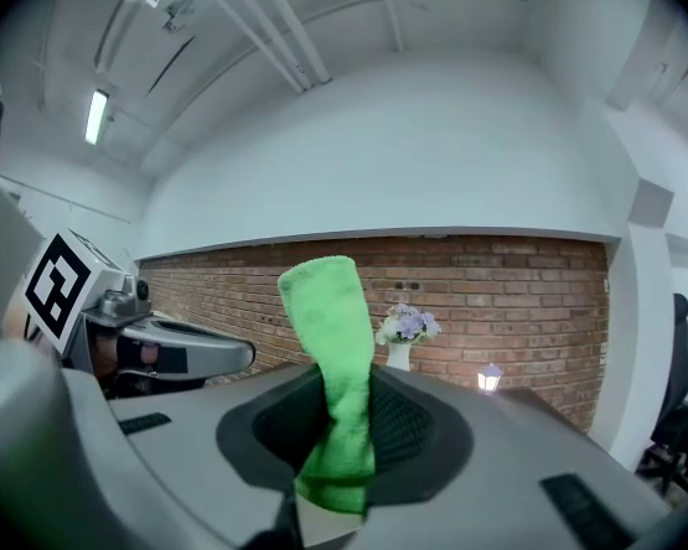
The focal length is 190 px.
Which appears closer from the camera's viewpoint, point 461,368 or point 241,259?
point 461,368

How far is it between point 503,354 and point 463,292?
1.063 feet

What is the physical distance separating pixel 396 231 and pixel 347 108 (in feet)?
2.80

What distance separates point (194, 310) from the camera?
1.39 metres

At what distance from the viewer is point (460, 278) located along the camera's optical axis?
721 millimetres

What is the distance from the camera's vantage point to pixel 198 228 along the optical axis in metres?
1.29

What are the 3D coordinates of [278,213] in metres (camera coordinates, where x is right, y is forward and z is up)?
(-0.360, 0.965, 0.335)

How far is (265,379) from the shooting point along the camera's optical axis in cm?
7.3

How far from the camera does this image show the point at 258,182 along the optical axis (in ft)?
3.49

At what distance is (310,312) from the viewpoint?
0.11m

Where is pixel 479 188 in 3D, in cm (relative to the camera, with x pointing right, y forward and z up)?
(54.4, 61.5, 34.8)

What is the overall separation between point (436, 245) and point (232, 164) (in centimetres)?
155.8

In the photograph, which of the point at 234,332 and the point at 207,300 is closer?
the point at 234,332

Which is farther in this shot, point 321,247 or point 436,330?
point 321,247

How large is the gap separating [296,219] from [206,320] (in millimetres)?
1152

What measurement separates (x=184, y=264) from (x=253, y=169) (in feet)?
4.26

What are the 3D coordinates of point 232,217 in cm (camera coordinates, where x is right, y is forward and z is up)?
(-75.0, 112.0, 38.6)

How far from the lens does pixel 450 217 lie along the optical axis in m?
0.65

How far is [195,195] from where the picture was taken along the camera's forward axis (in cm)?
140.6

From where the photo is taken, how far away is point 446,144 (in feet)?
2.24

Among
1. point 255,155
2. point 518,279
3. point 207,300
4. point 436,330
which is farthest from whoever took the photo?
point 207,300

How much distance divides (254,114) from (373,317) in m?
1.88

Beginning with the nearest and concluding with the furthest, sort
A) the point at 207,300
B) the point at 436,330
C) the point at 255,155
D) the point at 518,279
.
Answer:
the point at 436,330
the point at 518,279
the point at 255,155
the point at 207,300
